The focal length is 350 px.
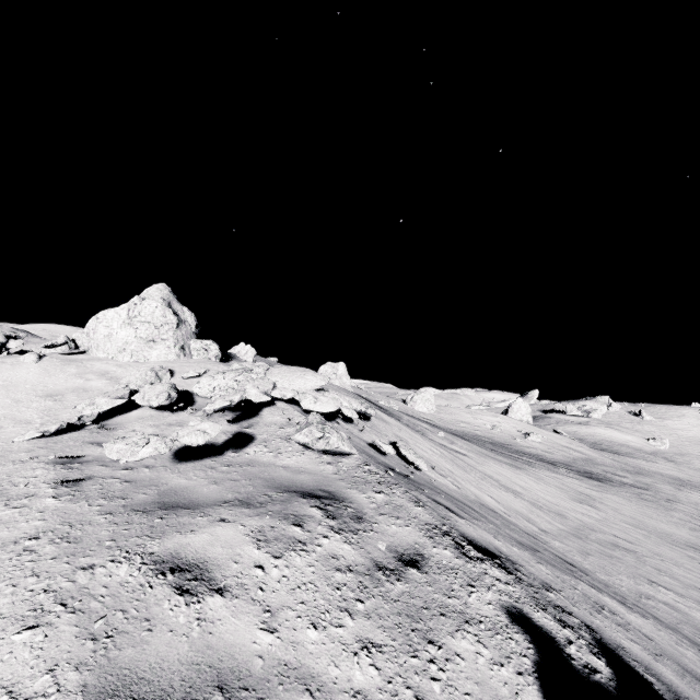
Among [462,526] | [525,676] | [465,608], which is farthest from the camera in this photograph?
[462,526]

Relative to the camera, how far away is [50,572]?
2.59 meters

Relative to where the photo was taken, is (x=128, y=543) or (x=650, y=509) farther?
(x=650, y=509)

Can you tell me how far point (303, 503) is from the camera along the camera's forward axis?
14.2 feet

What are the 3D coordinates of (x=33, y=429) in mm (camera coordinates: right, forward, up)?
(-5368, 5934, -1344)

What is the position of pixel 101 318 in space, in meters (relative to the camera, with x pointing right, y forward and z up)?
(-7.34, 10.32, 0.92)

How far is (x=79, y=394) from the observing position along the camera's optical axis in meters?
8.04

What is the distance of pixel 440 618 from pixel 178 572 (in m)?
2.41

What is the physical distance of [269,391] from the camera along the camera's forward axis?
755 cm

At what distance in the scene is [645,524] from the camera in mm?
16672

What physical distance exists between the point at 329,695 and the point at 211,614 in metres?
1.02

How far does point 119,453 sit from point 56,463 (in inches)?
77.1

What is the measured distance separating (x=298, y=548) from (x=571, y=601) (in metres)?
3.92

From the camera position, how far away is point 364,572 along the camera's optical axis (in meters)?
3.54

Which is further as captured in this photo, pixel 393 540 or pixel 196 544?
pixel 393 540

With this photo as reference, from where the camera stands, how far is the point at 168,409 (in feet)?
24.8

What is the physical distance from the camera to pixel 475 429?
3694 cm

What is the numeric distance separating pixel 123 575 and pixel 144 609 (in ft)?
1.17

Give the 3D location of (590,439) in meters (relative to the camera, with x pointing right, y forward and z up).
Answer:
(50.37, 73.44, -18.70)

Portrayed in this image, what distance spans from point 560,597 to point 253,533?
4109mm

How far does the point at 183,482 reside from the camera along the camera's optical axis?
15.0ft

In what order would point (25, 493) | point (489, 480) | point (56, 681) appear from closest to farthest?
point (56, 681) → point (25, 493) → point (489, 480)

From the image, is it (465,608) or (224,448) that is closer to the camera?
(465,608)
